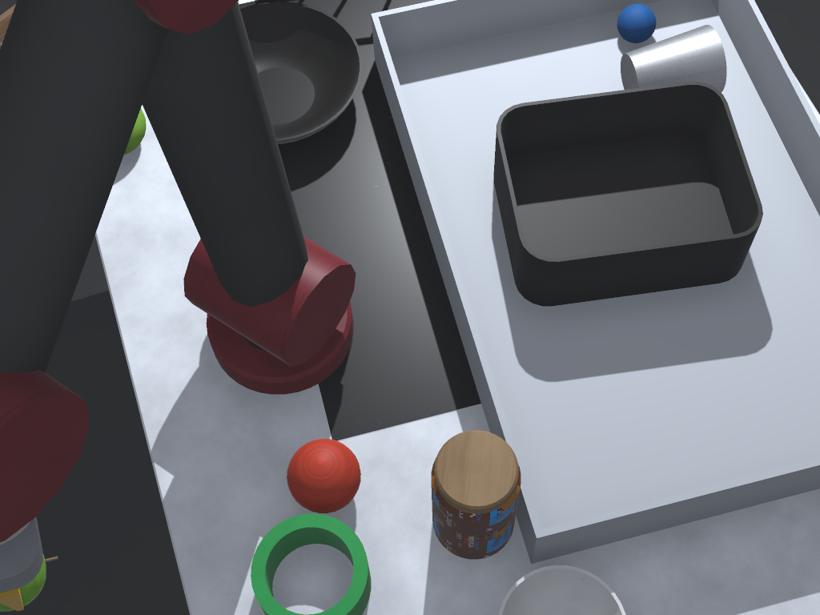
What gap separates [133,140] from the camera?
125.5 cm

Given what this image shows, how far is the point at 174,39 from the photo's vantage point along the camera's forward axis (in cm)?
71.7

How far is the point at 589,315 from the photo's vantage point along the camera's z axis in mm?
1174

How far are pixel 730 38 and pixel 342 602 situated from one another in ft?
2.526

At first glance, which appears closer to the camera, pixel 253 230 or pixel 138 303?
pixel 253 230

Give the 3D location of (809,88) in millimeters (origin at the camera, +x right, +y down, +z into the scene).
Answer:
(832, -456, 2471)

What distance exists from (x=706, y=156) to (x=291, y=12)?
0.482 m

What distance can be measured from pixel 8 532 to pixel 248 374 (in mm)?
426

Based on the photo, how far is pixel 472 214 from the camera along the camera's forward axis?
123.5 cm

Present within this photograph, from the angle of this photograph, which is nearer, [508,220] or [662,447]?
[662,447]

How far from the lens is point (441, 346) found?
3.825 ft

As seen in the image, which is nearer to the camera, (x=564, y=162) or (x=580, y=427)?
(x=580, y=427)

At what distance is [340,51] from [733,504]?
2.097 ft

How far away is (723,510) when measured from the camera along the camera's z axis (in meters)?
1.067

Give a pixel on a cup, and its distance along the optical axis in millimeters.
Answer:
(677, 61), 1239 millimeters

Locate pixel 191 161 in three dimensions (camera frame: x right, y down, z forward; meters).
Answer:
(-0.154, -0.103, 0.836)

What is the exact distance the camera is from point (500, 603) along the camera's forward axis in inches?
41.13

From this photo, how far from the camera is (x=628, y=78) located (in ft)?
4.166
